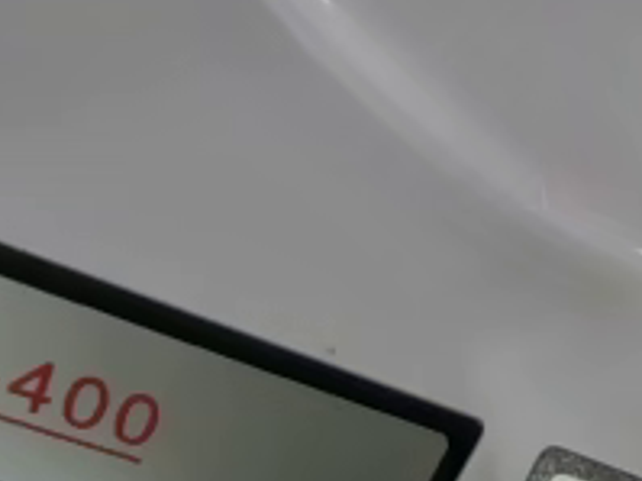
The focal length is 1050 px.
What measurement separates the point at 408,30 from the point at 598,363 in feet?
0.103

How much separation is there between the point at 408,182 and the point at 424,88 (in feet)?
0.035

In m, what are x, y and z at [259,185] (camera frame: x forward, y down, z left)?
(0.075, -0.004, 0.004)

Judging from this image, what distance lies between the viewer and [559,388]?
81 millimetres

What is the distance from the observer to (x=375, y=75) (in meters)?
0.066

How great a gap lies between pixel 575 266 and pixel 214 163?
27 millimetres

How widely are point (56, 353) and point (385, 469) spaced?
25mm

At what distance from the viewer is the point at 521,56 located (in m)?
0.064

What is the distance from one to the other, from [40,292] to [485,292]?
0.031 metres

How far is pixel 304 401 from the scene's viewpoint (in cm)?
8.0

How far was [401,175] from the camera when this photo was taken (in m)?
0.075

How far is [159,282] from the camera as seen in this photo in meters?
0.077

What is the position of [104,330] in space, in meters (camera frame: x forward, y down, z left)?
(0.078, 0.007, 0.015)

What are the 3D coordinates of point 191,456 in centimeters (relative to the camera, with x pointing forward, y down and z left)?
(8.1, 1.6, 0.9)

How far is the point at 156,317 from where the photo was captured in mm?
78

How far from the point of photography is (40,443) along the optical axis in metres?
0.080

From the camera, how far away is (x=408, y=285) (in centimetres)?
7.8
